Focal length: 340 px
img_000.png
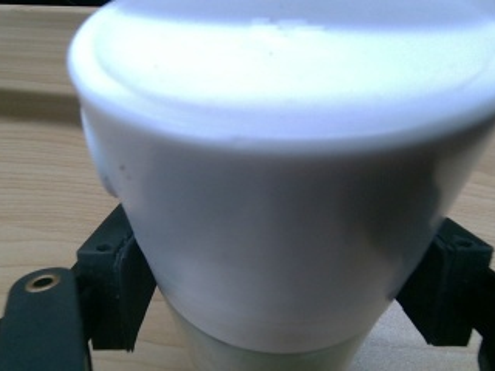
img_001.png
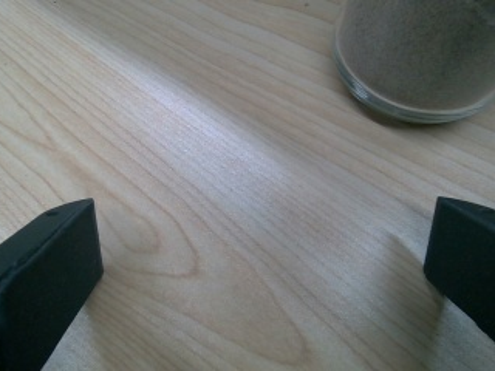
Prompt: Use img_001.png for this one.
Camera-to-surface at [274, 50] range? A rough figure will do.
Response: The camera sees the surface at [274, 50] at a depth of 10 centimeters.

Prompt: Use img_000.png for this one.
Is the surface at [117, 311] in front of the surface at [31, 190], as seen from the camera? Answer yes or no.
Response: yes

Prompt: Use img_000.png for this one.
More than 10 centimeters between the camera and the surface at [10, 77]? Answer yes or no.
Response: yes

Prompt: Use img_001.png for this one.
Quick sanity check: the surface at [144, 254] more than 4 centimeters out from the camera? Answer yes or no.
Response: yes

